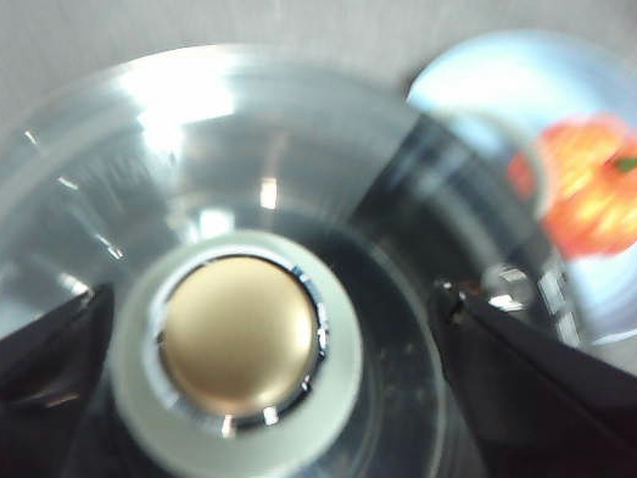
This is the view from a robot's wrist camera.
**Question:** If I wanted my jaws lined up with the orange pumpkin, how far would I slide sideways? I need it in cm.
**Answer:** It comes to 18.5 centimetres right.

**Question:** How much farther forward along the tool axis is the orange pumpkin than the fingertips? I need it in cm.
**Answer:** 18.7 centimetres in the pointing direction.

